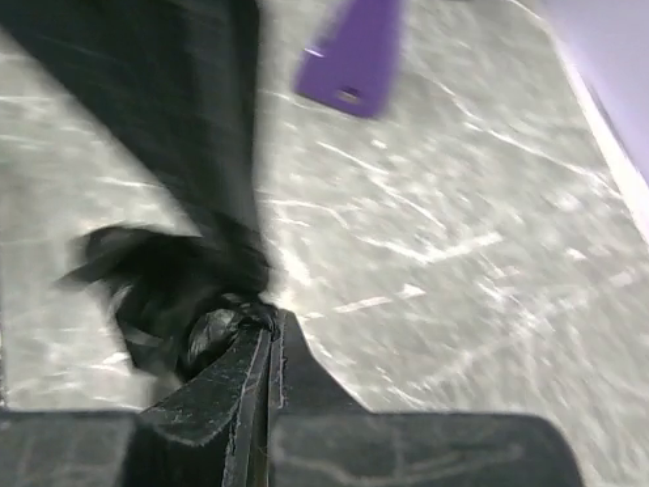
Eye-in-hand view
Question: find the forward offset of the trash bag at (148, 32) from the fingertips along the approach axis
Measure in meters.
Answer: 0.009m

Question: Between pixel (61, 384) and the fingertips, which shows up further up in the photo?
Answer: the fingertips

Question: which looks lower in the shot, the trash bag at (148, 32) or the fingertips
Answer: the fingertips

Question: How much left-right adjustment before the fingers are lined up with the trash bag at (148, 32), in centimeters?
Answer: 2.1cm left

